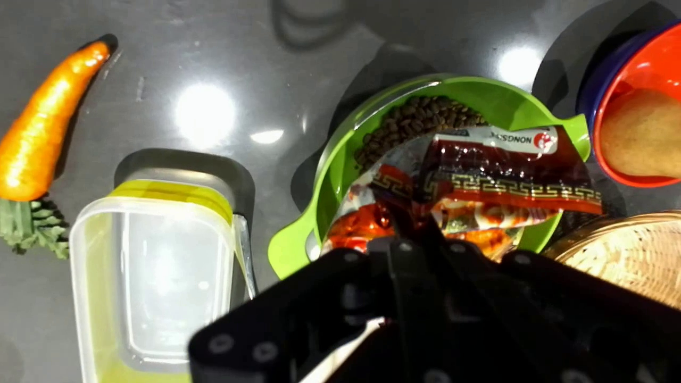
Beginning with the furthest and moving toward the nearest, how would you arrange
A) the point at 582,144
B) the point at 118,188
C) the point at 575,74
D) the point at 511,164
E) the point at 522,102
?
the point at 575,74 > the point at 118,188 > the point at 582,144 > the point at 522,102 > the point at 511,164

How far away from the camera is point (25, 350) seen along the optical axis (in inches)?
15.49

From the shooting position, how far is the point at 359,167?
333 mm

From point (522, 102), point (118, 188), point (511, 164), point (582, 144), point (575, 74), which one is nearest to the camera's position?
point (511, 164)

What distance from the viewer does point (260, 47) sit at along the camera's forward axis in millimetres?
300

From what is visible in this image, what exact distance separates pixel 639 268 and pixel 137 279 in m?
0.514

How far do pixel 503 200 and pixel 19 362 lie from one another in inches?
19.39

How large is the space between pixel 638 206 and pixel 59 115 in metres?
0.537

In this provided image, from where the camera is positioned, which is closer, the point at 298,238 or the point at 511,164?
the point at 511,164

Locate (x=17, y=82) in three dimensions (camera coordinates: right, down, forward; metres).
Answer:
(-0.239, -0.080, 0.288)

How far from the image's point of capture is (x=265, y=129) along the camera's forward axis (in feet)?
1.077

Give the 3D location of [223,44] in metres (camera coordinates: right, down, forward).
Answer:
(-0.089, -0.112, 0.296)

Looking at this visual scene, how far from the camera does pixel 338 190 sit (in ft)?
1.071

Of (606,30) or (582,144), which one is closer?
(582,144)

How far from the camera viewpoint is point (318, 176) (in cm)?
25.6

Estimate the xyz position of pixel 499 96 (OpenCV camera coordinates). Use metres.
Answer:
(0.107, -0.065, 0.266)

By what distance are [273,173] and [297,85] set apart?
80mm

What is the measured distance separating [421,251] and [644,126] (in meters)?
0.278

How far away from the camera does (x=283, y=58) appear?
0.305m

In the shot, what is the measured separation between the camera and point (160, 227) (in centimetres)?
35.1

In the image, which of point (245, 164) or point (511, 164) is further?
point (245, 164)

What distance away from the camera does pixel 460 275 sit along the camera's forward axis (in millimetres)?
112

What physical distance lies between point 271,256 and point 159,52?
174mm
